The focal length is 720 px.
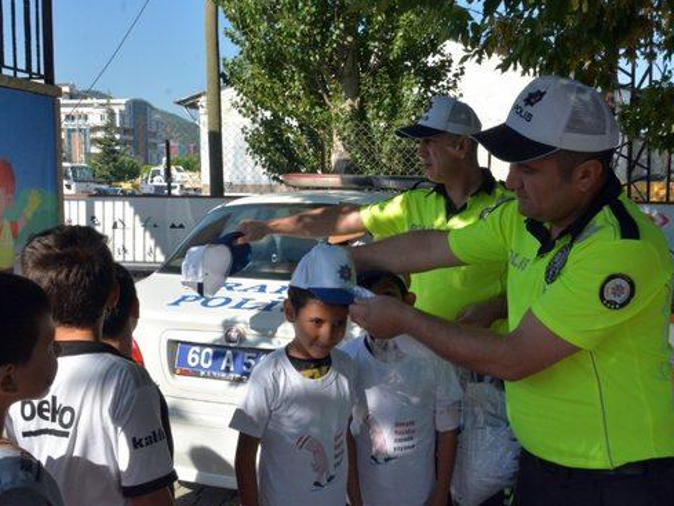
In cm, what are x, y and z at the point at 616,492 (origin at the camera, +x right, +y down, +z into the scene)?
(69, 59, 172)

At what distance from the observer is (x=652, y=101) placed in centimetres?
576

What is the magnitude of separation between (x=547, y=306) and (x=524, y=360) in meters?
0.15

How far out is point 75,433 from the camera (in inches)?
70.2

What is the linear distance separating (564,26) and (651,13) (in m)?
0.55

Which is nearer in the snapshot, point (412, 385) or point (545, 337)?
point (545, 337)

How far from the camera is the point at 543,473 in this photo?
6.10ft

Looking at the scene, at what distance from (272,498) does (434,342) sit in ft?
2.88

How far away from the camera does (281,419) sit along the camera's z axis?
2.31m

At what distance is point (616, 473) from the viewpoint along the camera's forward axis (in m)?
1.73

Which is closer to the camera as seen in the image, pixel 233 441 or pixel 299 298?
pixel 299 298

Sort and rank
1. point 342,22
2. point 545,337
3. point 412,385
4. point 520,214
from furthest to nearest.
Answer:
point 342,22 > point 412,385 > point 520,214 > point 545,337

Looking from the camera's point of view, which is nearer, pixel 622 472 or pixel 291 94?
pixel 622 472

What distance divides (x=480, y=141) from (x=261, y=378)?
101cm

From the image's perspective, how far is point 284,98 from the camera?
453 inches

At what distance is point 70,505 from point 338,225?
5.46 ft

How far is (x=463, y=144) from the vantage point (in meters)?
2.95

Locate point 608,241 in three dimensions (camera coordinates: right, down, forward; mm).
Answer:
(639, -26, 1665)

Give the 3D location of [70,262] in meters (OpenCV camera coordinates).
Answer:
(-0.68, 0.03, 1.86)

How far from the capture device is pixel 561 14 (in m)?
3.17

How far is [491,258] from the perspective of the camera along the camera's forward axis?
2.41m

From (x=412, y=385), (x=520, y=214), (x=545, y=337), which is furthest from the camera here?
(x=412, y=385)

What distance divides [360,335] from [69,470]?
132cm
